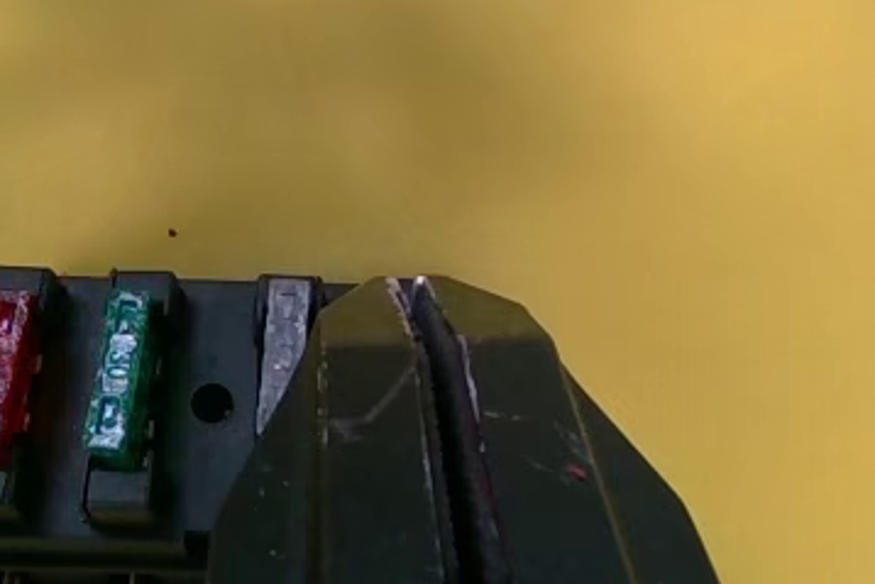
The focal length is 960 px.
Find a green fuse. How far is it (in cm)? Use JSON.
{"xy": [120, 394], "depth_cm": 11.7}
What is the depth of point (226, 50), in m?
0.165
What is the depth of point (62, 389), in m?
0.125
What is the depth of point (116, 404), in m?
0.117
